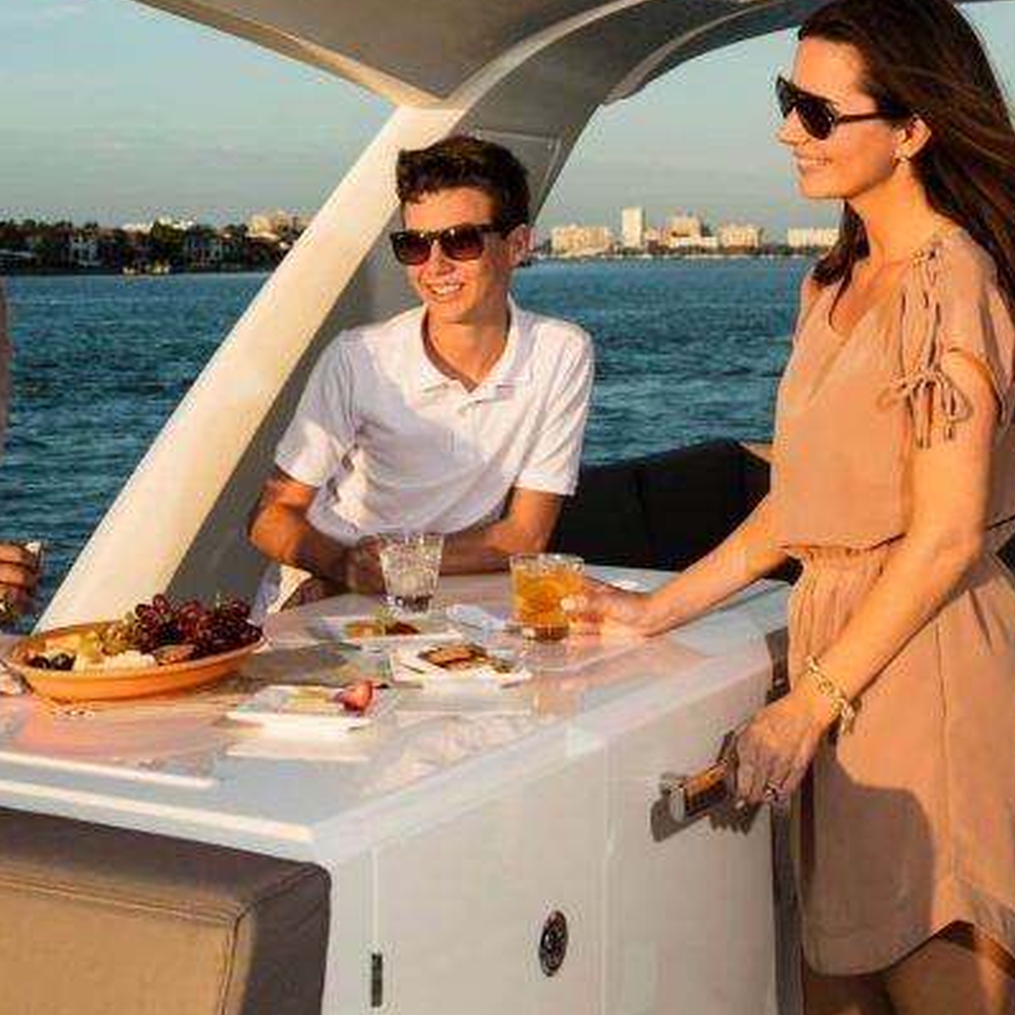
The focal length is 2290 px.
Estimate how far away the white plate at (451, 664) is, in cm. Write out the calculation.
Endpoints: (389, 668), (528, 669)
Physical span ≈ 16.2 cm
Apparent span = sqrt((528 - 389)^2 + (669 - 668)^2) = 139 px
Depth = focal length * physical span / apparent span = 2290 * 16.2 / 139 = 266.9 cm
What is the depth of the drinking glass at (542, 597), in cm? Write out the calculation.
Endpoints: (547, 552), (547, 641)
Physical span ≈ 11.3 cm
Apparent span = 641 - 552 = 89 px
Depth = focal length * physical span / apparent span = 2290 * 11.3 / 89 = 290.8 cm
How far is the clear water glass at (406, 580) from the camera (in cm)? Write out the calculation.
Endpoints: (410, 533), (410, 614)
Physical span ≈ 10.7 cm
Apparent span = 614 - 533 = 81 px
Depth = focal length * physical span / apparent span = 2290 * 10.7 / 81 = 302.5 cm
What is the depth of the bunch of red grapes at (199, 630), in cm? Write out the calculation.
Endpoints: (119, 624), (261, 637)
Physical span ≈ 16.4 cm
Apparent span = sqrt((261 - 119)^2 + (637 - 624)^2) = 143 px
Depth = focal length * physical span / apparent span = 2290 * 16.4 / 143 = 262.6 cm
